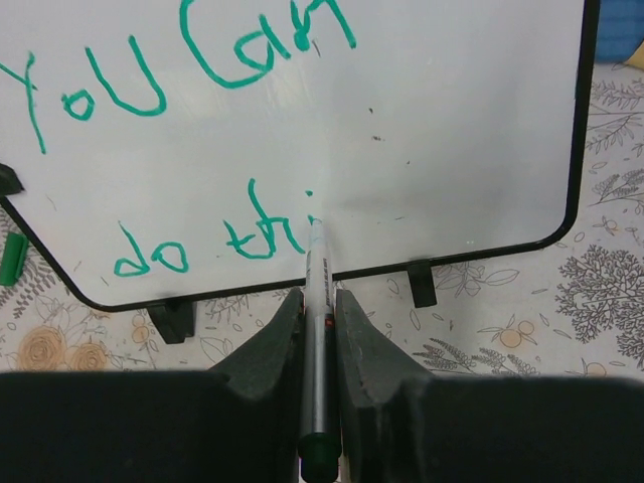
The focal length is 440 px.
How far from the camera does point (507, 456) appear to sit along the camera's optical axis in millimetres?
30

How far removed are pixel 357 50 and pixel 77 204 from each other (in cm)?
17.1

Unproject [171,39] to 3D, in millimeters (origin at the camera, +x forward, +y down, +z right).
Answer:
(185, -86, -64)

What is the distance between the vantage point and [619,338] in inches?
9.38

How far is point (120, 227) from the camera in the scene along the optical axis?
0.247 m

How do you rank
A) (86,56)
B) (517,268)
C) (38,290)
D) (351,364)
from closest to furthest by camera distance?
(351,364)
(86,56)
(517,268)
(38,290)

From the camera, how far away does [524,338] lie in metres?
0.248

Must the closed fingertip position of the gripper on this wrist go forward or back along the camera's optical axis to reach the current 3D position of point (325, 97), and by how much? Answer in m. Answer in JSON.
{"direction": "forward", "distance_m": 0.049}

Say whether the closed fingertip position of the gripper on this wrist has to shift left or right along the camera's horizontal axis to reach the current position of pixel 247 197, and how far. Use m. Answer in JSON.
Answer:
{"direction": "left", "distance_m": 0.040}

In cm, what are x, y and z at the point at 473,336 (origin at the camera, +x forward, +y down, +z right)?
(25.5, 5.6, 8.9)

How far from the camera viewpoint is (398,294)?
10.69 inches

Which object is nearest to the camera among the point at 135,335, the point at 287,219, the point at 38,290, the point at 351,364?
the point at 351,364

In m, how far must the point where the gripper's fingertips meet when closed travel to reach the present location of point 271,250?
0.105

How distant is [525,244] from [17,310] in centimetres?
35.7

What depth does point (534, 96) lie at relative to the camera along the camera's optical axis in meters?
0.194

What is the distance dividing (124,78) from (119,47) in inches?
0.53

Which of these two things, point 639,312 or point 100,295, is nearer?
point 639,312

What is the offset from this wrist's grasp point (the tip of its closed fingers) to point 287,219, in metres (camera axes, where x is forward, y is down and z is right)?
(0.088, -0.032, -0.019)

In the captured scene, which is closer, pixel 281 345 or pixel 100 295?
pixel 281 345

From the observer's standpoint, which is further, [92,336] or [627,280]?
[92,336]

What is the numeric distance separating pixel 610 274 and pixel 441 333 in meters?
0.103

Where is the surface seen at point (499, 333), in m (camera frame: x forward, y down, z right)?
(0.252, 0.054, 0.104)

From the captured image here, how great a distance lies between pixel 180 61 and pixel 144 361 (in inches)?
7.79

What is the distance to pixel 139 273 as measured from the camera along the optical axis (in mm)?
266

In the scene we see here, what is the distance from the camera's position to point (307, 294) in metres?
0.146

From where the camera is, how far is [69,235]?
0.833ft

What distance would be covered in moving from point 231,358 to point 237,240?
0.535 ft
